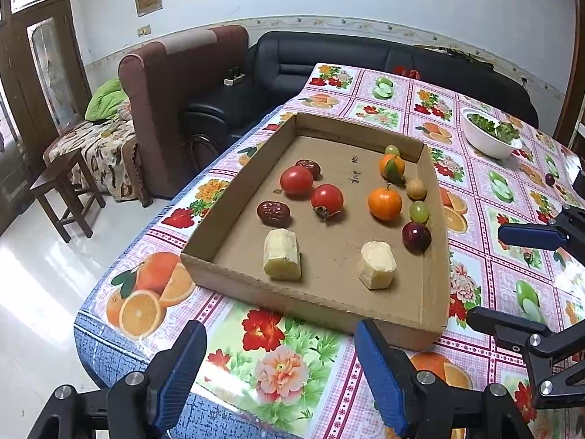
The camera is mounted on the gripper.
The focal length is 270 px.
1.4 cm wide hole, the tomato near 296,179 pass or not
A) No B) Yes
A
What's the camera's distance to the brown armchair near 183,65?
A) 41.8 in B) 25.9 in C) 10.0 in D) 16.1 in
A
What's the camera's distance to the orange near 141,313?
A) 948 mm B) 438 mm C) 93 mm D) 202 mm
D
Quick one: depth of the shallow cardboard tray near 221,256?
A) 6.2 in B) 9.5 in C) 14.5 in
B
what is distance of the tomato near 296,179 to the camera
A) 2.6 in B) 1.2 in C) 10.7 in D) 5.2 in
C
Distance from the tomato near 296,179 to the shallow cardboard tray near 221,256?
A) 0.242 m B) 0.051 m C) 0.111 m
C
